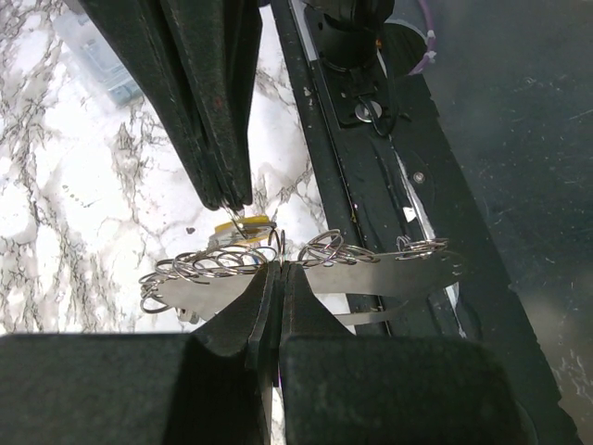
What's the depth to pixel (x=532, y=197), in cm? No need to be exact. Write numbers in words.
thirty-seven centimetres
Please compute the straight-line distance between pixel (x=69, y=221) and pixel (x=532, y=197). (in cm) No need to be exact. Write numbers in words.
forty-nine centimetres
Which of pixel (x=393, y=326) and pixel (x=69, y=221) is at the front, depth-wise?
pixel (x=393, y=326)
